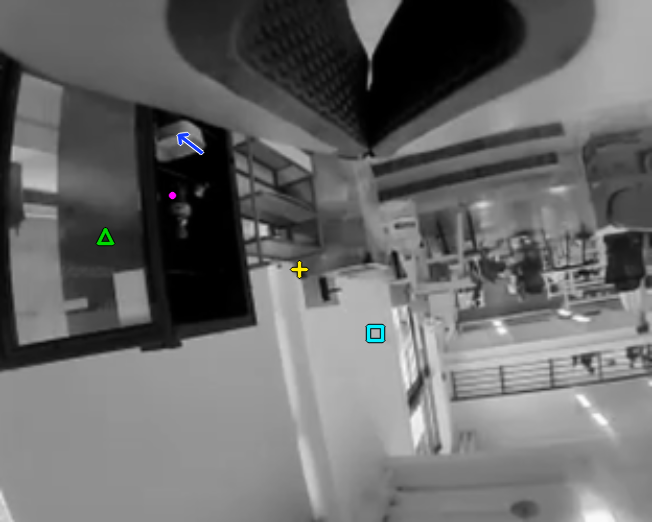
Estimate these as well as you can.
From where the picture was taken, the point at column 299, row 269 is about 231 cm away.
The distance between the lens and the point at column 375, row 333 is 359 cm.
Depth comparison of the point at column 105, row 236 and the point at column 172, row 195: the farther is the point at column 172, row 195.
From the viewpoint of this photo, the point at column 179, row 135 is 97 cm away.
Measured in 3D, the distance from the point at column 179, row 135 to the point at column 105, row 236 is 41 cm.
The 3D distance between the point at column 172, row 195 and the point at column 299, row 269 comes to 136 cm.
